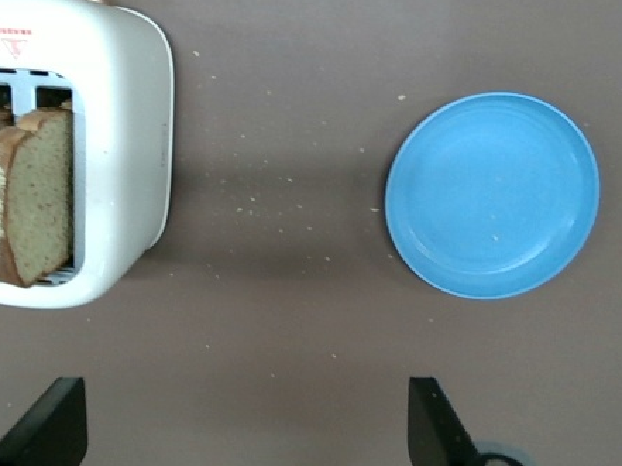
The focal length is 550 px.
Operator: Please tell me the depth of the blue plate at column 494, row 181 as seen from the camera.
Robot: 0.523 metres
Operator: I'm about to grab the blue plate at column 494, row 181. How wide is it?
Robot: 0.198 metres
